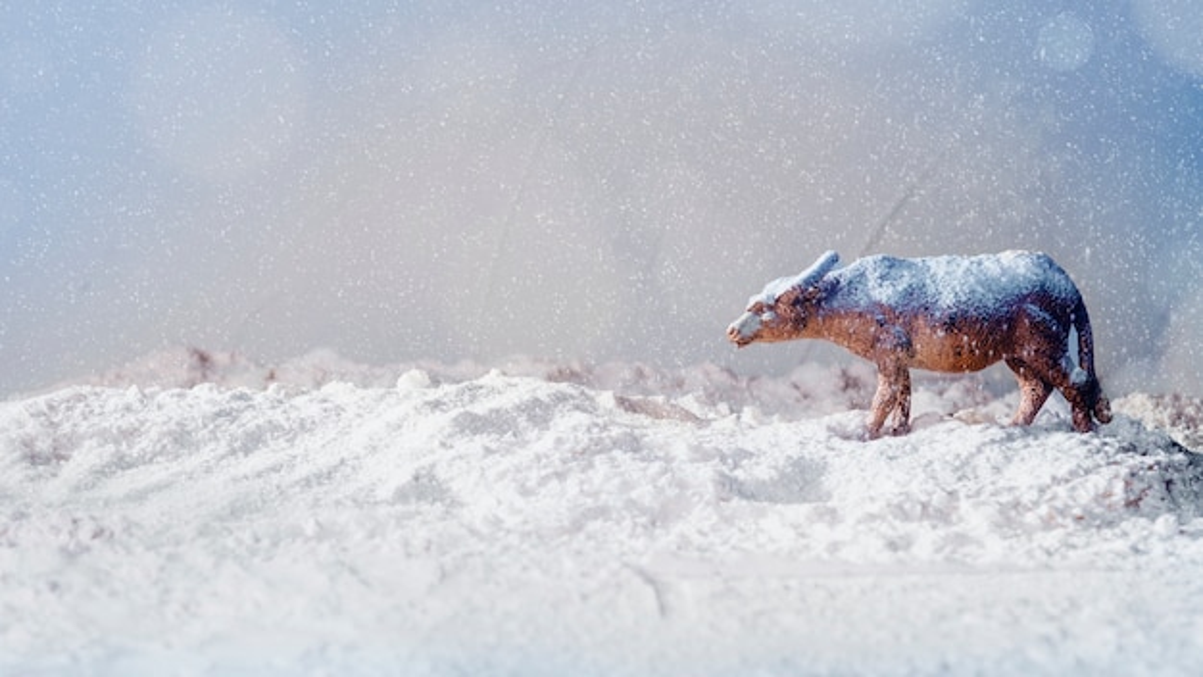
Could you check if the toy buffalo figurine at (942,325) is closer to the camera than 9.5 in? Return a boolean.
false
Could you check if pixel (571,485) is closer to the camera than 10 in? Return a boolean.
false
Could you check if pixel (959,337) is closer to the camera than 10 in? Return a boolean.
false
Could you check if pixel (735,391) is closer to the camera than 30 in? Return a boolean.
true
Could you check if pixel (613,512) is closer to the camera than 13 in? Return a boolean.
false
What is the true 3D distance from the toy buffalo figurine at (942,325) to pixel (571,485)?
4.5 in
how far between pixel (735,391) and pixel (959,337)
4.9 in
